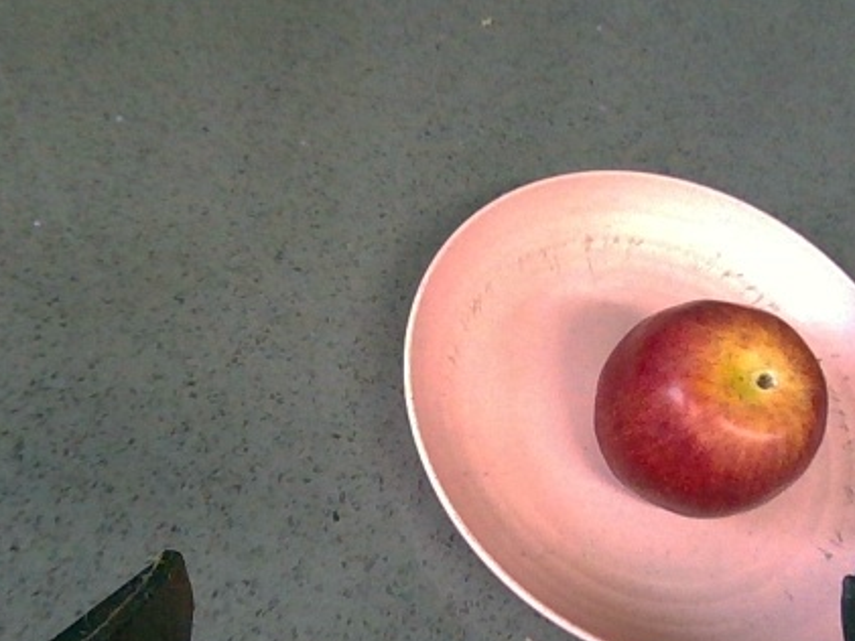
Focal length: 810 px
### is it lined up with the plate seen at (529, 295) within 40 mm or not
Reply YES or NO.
NO

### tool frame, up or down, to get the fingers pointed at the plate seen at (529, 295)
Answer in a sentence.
It's down in the gripper's frame.

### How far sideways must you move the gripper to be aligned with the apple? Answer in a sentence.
It comes to 83 mm to the right.

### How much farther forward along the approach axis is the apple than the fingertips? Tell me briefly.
Estimated 160 mm.

